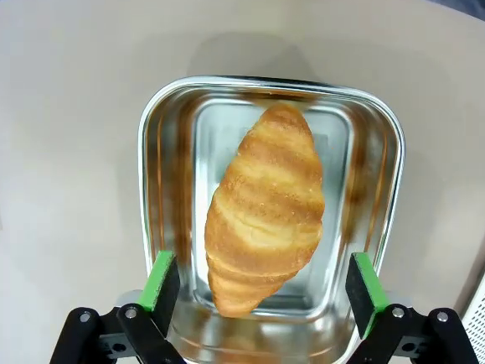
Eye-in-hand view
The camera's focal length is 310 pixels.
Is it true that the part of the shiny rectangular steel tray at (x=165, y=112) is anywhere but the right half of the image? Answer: yes
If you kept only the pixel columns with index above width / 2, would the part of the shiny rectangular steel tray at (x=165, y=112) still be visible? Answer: no
